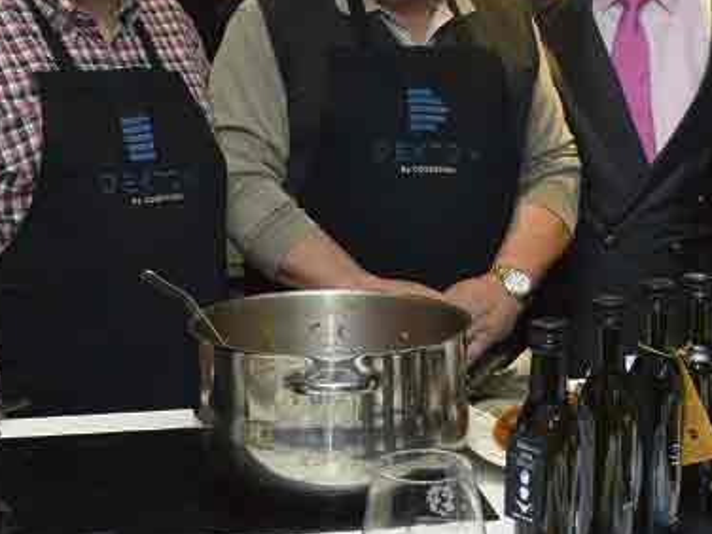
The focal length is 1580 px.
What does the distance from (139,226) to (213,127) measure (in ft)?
0.90

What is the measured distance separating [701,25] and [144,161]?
1233 millimetres

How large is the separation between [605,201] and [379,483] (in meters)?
1.76

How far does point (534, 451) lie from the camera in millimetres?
1420

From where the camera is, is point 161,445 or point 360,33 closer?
point 161,445

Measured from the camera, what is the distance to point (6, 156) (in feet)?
7.72

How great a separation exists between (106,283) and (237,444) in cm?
86

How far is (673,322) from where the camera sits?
1.52 meters

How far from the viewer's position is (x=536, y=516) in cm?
142

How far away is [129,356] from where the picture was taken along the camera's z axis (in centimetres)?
239

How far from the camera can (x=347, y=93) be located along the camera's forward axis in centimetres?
265

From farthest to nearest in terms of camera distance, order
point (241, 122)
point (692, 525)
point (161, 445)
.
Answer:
point (241, 122) → point (161, 445) → point (692, 525)

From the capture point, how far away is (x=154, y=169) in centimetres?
241

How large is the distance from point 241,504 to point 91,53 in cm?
103

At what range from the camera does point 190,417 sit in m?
2.06

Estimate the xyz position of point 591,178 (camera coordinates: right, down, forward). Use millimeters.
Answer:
(437, -164, 2929)

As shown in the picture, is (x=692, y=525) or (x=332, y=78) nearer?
(x=692, y=525)

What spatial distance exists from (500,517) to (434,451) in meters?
0.40

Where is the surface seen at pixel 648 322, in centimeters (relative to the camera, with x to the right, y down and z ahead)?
(28, 5, 153)

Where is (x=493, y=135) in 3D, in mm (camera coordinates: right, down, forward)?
(232, -223, 2670)

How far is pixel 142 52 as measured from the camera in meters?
2.57

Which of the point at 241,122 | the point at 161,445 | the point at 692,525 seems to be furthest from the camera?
the point at 241,122
